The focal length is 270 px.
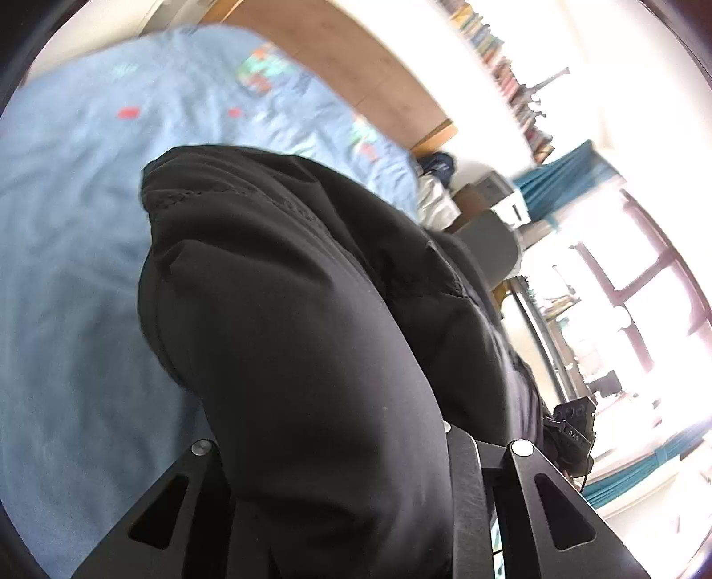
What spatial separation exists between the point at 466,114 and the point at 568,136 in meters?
1.148

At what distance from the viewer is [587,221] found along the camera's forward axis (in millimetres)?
1666

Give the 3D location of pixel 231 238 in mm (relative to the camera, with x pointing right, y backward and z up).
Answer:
(-47, -91, 24)

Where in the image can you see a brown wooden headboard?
(356, 58)

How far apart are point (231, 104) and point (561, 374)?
1.809 metres

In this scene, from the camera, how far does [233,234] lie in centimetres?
9.1

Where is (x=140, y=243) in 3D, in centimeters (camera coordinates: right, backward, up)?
(-22.1, -20.4, 6.0)

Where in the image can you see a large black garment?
(303,312)

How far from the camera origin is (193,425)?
0.147 m

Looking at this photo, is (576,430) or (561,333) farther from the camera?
(561,333)

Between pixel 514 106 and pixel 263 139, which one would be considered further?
pixel 514 106

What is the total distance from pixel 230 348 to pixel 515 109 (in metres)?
2.124

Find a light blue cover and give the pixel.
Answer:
(67, 232)

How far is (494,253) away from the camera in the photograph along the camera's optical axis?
129.6cm

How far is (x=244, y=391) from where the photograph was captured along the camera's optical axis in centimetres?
6.2

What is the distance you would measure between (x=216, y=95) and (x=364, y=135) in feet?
2.426

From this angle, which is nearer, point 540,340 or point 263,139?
point 263,139

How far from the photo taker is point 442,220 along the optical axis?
1.531 meters

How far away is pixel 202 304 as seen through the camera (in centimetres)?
7.3

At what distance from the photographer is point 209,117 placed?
0.400 m
